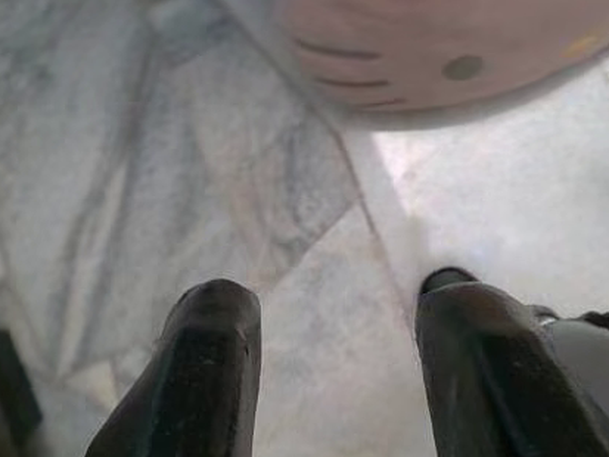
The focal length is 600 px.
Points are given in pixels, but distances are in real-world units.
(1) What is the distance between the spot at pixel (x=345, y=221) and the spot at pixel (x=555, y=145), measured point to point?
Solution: 22.3 centimeters
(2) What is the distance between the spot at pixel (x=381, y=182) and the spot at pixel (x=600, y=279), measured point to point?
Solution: 24.0 centimeters
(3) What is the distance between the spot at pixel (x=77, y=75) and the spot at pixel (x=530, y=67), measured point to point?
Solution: 49.6 centimeters
